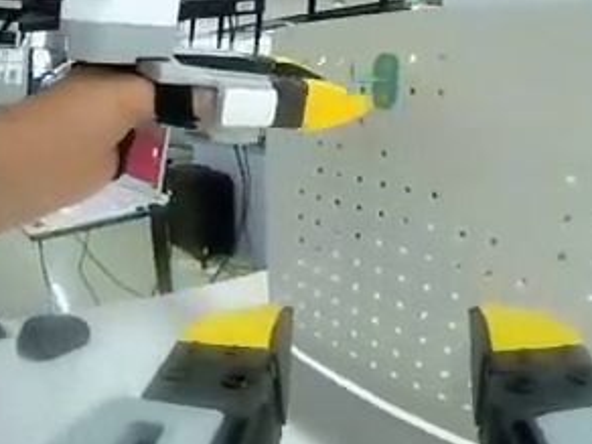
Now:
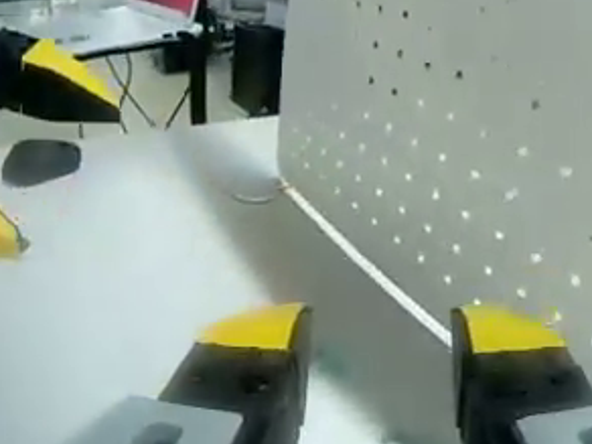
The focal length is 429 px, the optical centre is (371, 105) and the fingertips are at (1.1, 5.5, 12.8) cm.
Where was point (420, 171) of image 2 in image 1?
[407, 302]
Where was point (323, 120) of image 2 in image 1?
[314, 268]
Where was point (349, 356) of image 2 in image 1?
out of view
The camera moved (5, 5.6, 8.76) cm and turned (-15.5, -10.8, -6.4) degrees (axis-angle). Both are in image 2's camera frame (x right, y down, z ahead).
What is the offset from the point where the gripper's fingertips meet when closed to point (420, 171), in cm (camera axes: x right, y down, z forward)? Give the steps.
Same point in image 1: (407, 302)
Lens distortion: noticeable, but triangulation still works here
With the camera's turn undone = (407, 302) rotated by (15.5, 10.8, 6.4) degrees = (469, 185)
Disparity in x = 469 - 420 = 49 px
Pixels from centre = 469 - 371 = 98 px
Depth = (focal length * move right - pixels from centre * move ahead) / disparity = (429 * 5 - 98 * 8.76) / 49 = (2145 - 858.48) / 49 = 1286.52 / 49 = 26.3 cm
Right of the camera = (x - centre x) * depth / focal length = (420 - 371) * 26.3 / 429 = 3.0 cm
Down from the camera = (y - centre y) * depth / focal length = (171 - 105) * 26.3 / 429 = 4.0 cm
Offset = (right, down, depth) - fingertips = (3.0, 4.0, 26.3) - (1.1, 5.5, 12.8) = (1.9, -1.5, 13.5) cm
Between the fingers? no
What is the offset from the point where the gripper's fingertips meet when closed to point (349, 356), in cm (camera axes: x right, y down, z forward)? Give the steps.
Same point in image 1: out of view, so can't triangulate
Depth ~ 24.3 cm
Right of the camera ~ -1.4 cm
Down from the camera ~ 16.2 cm
Offset = (right, down, depth) - fingertips = (-1.4, 16.2, 24.3) - (1.1, 5.5, 12.8) = (-2.5, 10.7, 11.5) cm
Between the fingers? no
